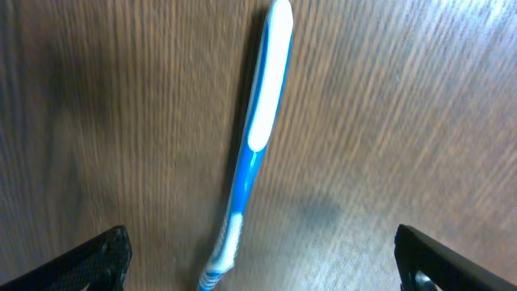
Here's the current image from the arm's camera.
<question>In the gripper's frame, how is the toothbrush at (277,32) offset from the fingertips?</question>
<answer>right: 0.7 cm, up: 6.9 cm, forward: 1.5 cm</answer>
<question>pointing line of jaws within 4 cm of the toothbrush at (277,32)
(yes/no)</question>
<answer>no</answer>
